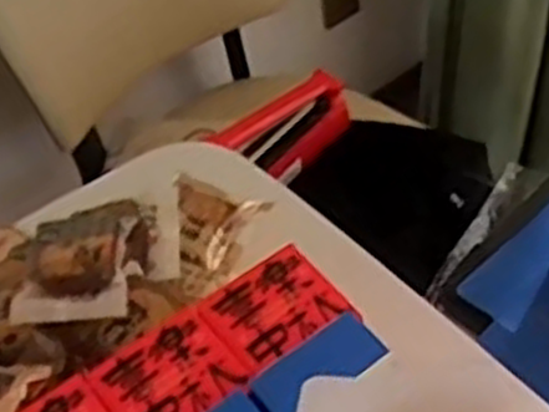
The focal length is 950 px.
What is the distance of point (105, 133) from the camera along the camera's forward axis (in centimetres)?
137.1

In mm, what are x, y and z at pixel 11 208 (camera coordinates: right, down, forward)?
(-376, 4, 1415)

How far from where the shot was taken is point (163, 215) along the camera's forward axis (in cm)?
86.3

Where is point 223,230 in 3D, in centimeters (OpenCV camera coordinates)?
(-4.6, 2.3, 87.2)

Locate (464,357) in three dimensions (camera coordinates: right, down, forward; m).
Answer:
(0.157, 0.125, 0.770)

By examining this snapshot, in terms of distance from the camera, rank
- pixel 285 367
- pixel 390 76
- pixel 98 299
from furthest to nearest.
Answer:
pixel 390 76 > pixel 98 299 > pixel 285 367

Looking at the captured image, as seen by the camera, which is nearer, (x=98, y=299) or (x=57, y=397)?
(x=57, y=397)

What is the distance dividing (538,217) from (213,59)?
24.93 inches

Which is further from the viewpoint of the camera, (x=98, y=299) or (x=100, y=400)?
(x=98, y=299)

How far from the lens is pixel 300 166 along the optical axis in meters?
1.30

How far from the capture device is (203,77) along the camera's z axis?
61.67 inches

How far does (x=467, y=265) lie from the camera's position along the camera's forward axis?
1201 mm

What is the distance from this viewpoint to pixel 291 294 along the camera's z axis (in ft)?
2.19

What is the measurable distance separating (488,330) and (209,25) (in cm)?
60.6

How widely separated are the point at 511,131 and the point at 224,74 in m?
0.49

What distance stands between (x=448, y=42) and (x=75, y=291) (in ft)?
3.29

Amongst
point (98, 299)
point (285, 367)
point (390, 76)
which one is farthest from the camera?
point (390, 76)

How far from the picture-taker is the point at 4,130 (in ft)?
4.55

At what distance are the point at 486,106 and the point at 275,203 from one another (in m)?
0.81

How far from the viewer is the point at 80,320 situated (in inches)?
30.98

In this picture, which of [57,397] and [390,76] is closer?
[57,397]

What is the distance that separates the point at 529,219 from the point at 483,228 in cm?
8.1

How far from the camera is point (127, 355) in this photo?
655 mm
